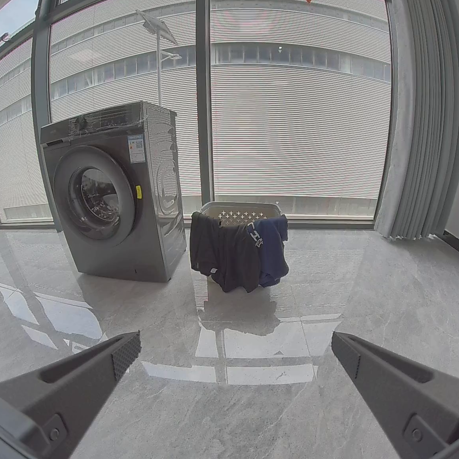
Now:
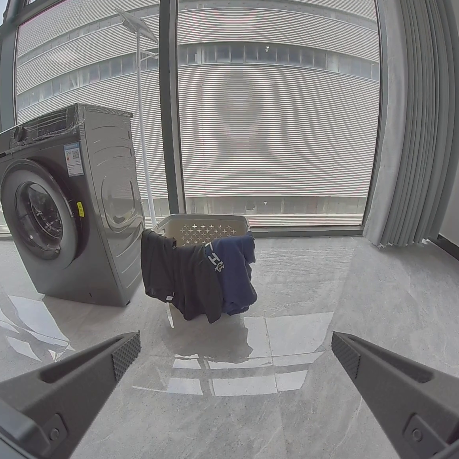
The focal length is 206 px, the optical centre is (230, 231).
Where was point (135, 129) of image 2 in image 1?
hidden
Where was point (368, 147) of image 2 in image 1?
[379, 148]
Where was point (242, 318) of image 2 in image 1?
[271, 292]
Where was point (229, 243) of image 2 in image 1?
[268, 223]
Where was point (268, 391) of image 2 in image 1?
[300, 347]
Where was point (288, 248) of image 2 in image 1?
[307, 238]
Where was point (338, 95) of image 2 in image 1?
[353, 101]
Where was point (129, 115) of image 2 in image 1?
[174, 114]
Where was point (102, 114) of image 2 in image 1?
[157, 112]
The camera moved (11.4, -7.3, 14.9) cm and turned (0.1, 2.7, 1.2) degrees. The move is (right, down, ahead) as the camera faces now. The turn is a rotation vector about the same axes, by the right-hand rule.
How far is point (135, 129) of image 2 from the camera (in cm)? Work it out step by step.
Match in image 1: hidden, so can't triangulate
Depth ≈ 120.7 cm
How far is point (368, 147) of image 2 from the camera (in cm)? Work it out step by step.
Match in image 1: (379, 148)
Lens distortion: too large to triangulate
Depth ≈ 129.1 cm
